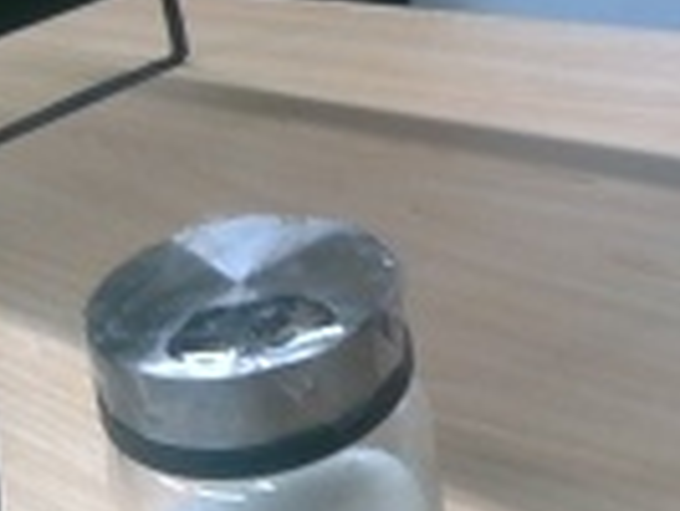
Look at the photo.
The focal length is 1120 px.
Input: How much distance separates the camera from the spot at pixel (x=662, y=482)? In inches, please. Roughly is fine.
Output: 13in
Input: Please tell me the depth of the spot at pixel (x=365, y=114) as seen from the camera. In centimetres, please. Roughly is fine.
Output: 61cm
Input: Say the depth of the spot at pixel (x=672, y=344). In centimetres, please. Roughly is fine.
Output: 38cm
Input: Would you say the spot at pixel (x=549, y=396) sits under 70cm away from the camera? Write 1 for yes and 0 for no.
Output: 1
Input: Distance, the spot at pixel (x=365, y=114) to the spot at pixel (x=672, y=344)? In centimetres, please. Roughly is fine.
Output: 27cm
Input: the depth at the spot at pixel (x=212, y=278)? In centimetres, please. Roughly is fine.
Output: 22cm
